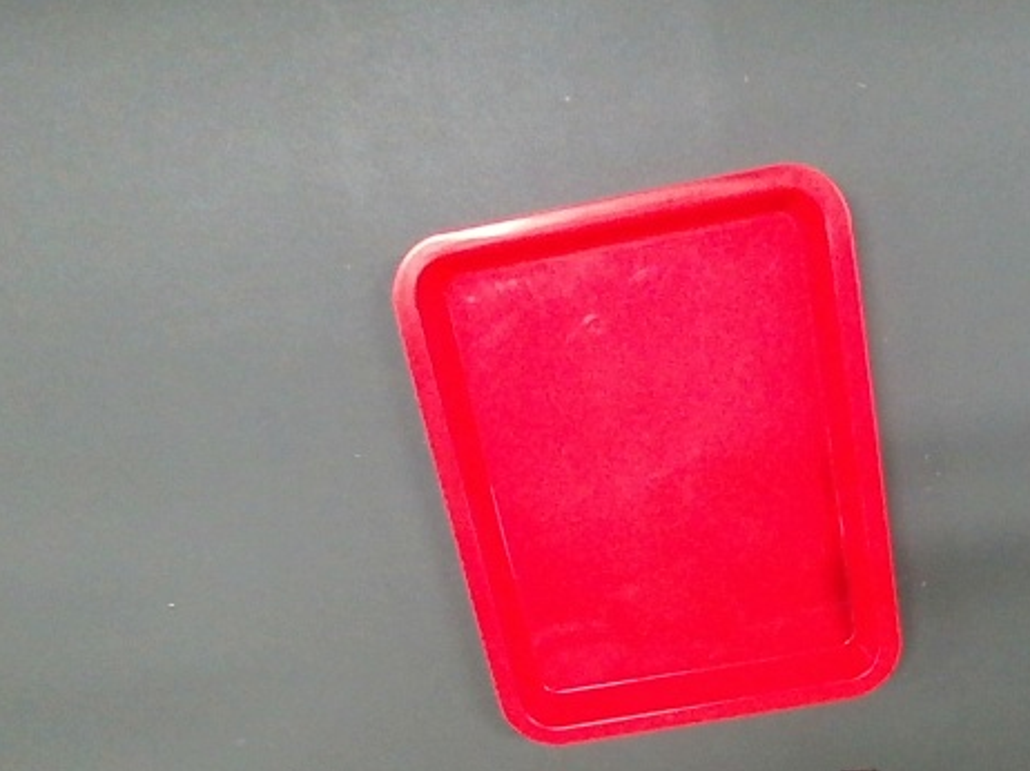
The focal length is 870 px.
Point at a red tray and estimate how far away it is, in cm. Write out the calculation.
Pixel: (640, 366)
Edges: (609, 199), (714, 719)
Span in the image = sqrt((714 - 609)^2 + (719 - 199)^2) = 530 px
True span: about 33.3 cm
Distance = focal length * true span / span in the image = 870 * 33.3 / 530 = 54.7 cm
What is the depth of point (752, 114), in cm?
49.2
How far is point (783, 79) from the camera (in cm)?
48.7
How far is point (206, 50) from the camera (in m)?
0.485
